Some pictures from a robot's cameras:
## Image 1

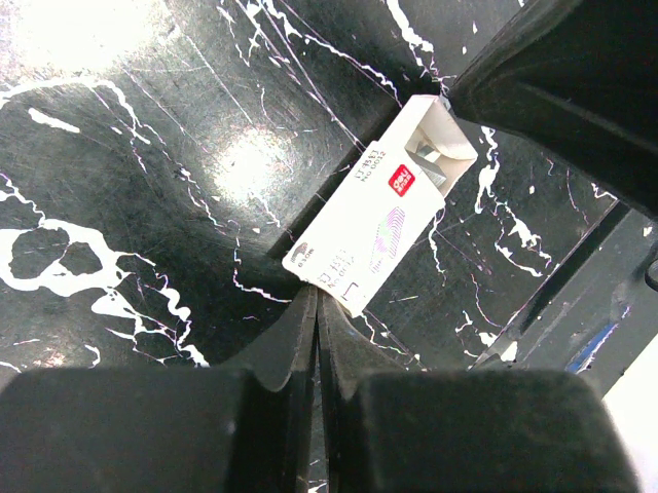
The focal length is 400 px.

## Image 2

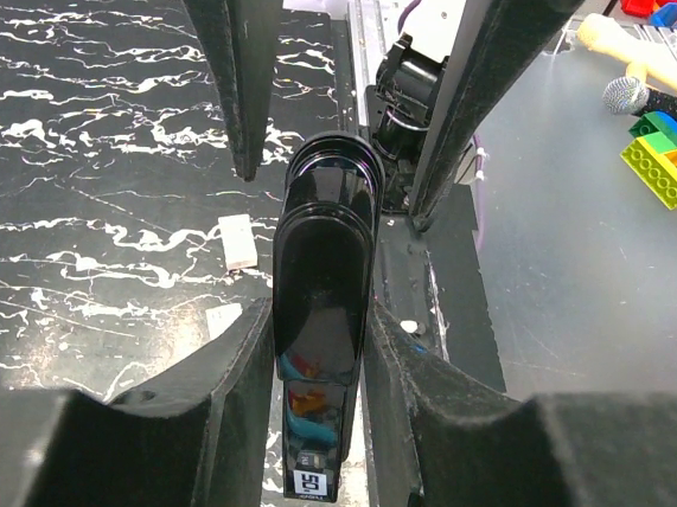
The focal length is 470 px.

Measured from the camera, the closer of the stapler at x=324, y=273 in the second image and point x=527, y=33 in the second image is point x=527, y=33 in the second image.
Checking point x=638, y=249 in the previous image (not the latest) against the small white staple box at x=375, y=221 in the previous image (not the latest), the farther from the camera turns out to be point x=638, y=249 in the previous image (not the latest).
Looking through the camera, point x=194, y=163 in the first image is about 11.9 cm away.
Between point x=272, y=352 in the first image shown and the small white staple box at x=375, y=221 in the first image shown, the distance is 6.1 cm.
